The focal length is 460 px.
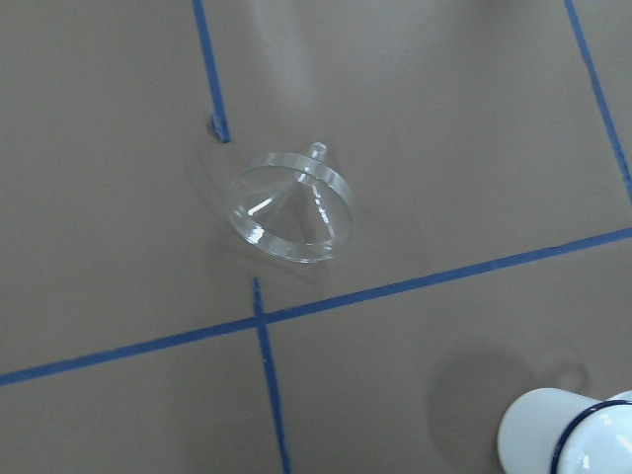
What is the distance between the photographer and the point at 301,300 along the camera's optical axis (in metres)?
0.431

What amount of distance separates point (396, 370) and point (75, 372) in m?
0.290

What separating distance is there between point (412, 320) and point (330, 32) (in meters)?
0.304

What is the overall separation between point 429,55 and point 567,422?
365 millimetres

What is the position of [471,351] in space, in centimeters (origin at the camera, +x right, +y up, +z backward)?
(14.9, -10.7, -43.8)

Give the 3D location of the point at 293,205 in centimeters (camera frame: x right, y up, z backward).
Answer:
(-2.2, 3.2, -44.3)

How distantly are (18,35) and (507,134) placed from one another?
1.635 ft

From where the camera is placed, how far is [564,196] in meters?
0.469

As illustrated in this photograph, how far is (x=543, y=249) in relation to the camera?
0.459m

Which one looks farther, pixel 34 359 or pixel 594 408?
pixel 34 359

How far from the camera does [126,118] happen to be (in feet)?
1.452

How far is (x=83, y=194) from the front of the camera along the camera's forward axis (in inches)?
16.89

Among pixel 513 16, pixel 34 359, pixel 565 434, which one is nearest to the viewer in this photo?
pixel 565 434

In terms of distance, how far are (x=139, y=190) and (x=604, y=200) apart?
1.531 ft

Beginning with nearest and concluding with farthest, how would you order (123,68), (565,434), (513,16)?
(565,434), (123,68), (513,16)

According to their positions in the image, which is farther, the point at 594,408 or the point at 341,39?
the point at 341,39

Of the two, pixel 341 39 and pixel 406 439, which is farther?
pixel 341 39

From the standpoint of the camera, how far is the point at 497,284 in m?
0.450

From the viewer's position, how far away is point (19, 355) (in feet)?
1.325

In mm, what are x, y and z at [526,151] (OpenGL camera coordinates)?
(217, 90, -473)

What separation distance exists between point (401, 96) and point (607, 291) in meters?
0.286

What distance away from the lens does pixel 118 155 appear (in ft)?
1.433

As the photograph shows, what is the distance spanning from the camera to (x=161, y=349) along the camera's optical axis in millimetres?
415
